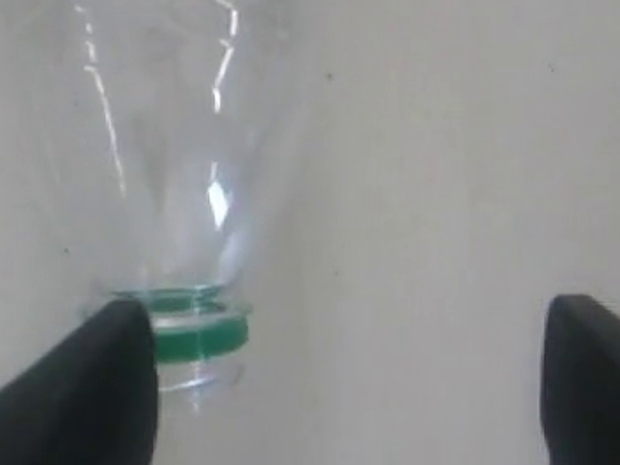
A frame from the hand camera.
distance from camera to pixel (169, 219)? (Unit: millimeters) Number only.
196
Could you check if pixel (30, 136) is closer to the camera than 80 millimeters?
no
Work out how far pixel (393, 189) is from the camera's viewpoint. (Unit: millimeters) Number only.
198
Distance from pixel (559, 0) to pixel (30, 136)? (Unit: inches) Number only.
4.8
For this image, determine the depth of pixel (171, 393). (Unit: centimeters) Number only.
20.0
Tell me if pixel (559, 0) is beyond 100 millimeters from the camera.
yes
